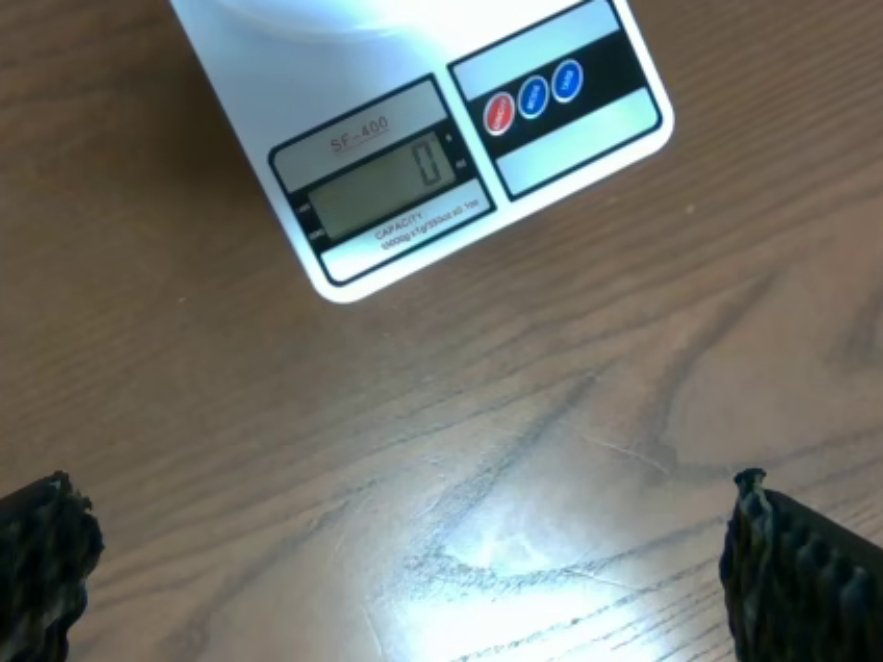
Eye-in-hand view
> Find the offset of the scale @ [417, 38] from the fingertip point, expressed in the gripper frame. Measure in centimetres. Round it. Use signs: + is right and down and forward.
[+0, -5, +19]
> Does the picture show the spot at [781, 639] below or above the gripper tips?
below
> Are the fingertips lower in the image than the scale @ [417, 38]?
yes
